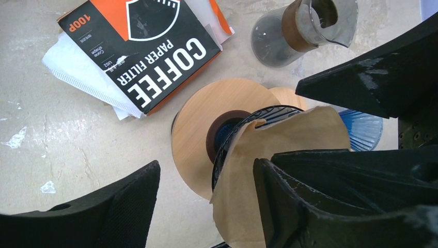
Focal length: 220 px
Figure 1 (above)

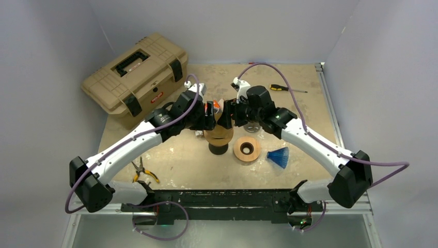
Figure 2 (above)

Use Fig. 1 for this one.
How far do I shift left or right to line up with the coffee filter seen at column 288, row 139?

5 cm to the right

